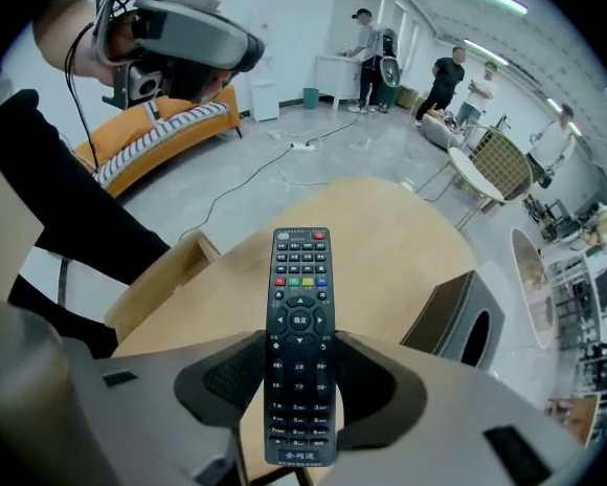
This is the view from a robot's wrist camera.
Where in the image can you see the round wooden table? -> (385, 244)
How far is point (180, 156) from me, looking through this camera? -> About 47.4 inches
